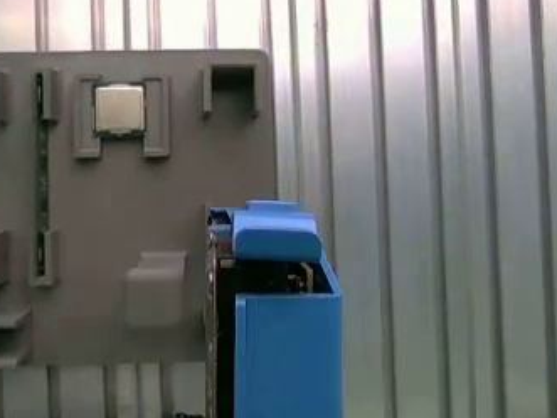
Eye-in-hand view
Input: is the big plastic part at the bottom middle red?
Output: no, it's blue
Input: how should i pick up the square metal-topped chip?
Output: gently, by its edges
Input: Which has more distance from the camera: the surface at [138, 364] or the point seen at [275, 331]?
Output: surface at [138, 364]
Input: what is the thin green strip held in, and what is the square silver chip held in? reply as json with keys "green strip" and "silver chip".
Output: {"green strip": "a slot on the gray panel", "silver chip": "a holder on the gray panel"}
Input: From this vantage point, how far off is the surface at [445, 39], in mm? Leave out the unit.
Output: 483
